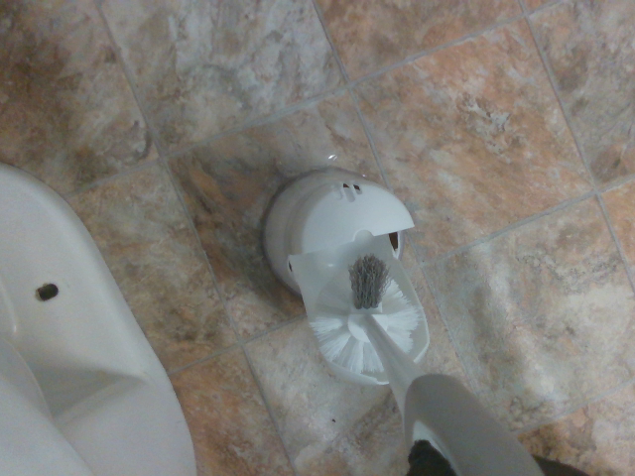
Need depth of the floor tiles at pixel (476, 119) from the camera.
About 62.2 cm from the camera.
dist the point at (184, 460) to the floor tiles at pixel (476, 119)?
Estimated: 44.5 cm.
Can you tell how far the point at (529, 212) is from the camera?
It's roughly 62.5 cm from the lens.
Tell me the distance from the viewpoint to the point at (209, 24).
About 60.4 cm.
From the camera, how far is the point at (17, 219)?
56.6 cm from the camera.
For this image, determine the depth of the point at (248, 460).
Depth: 60.4 cm.
